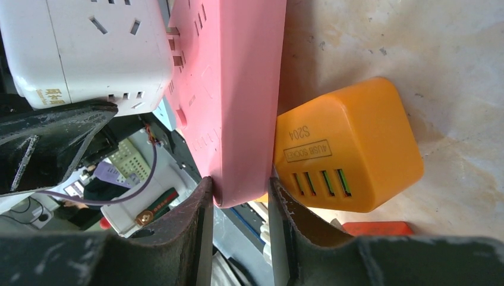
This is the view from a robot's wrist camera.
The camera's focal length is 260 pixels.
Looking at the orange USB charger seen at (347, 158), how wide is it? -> 2.6 in.
